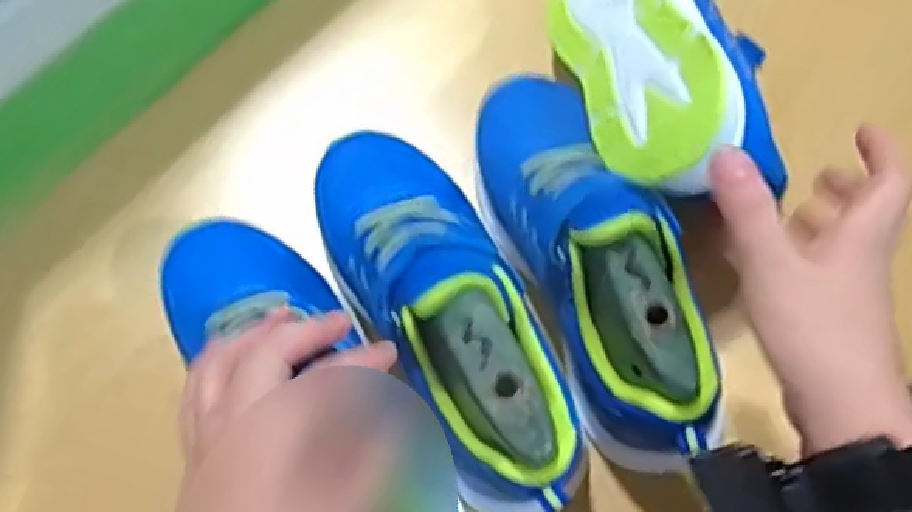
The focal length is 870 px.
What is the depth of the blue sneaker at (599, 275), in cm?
46.6
